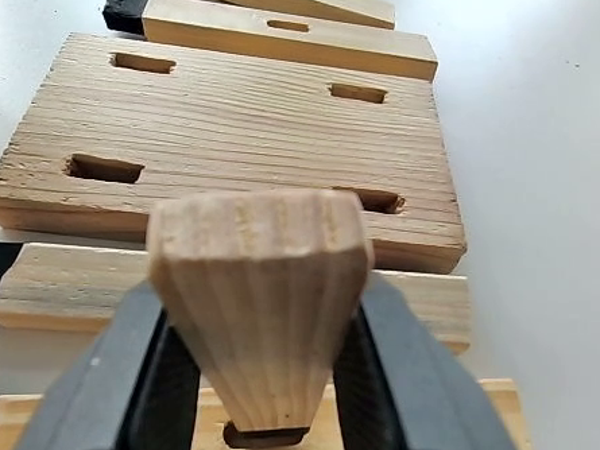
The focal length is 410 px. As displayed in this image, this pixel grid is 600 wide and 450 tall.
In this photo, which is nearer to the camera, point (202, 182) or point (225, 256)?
point (225, 256)

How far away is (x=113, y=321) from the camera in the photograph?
0.066 metres

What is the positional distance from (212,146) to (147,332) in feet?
0.482

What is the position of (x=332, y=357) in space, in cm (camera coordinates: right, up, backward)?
(0.6, -2.6, -7.8)

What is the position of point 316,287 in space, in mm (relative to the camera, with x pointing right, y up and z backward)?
(2, -10, -63)

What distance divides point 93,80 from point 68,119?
0.032 m

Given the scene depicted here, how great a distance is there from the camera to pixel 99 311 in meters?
0.149

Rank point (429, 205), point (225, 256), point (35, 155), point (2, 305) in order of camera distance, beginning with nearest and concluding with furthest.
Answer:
1. point (225, 256)
2. point (2, 305)
3. point (35, 155)
4. point (429, 205)

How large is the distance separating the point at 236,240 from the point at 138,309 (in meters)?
0.025

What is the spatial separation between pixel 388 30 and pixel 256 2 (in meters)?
0.103

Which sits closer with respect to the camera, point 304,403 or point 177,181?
point 304,403

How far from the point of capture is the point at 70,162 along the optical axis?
0.179 metres

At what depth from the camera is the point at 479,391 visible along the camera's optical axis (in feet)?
0.196

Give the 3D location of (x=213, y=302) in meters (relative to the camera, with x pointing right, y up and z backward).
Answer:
(-0.014, -0.012, -0.063)

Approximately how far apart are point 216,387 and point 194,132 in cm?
14.7

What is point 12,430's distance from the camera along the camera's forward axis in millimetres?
122

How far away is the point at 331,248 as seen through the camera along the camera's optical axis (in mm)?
59

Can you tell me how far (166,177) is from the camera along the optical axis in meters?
0.183

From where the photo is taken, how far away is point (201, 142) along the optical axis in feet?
0.654

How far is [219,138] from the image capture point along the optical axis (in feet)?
0.666

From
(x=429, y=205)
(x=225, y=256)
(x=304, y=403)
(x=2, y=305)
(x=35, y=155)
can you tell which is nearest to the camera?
(x=225, y=256)

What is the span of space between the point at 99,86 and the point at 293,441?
0.191 metres
